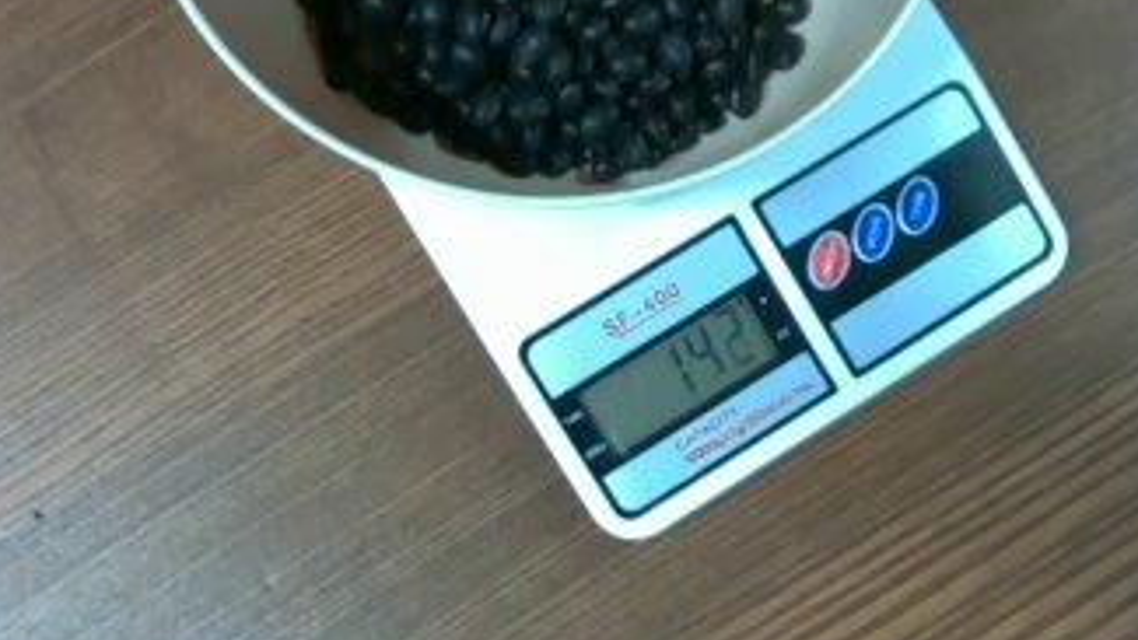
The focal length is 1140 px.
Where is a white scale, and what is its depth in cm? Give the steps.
Location: (859, 246)
Edge pixels: (501, 373), (979, 80)
Apparent size = sqrt((979 - 501)^2 + (373 - 80)^2) = 561 px
Real size ≈ 15.2 cm
Depth = focal length * real size / apparent size = 1140 * 15.2 / 561 = 30.9 cm
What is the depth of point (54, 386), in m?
0.310
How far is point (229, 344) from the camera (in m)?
0.315
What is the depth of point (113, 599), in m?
0.307
